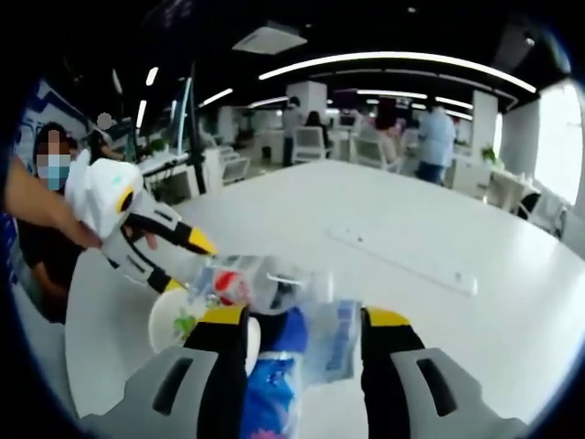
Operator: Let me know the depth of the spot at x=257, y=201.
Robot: about 515 mm
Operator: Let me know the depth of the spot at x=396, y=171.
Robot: about 2205 mm
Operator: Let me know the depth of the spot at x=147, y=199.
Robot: about 176 mm
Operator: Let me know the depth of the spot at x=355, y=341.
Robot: about 154 mm
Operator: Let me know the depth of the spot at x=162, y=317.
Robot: about 107 mm
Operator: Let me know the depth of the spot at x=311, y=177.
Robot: about 695 mm
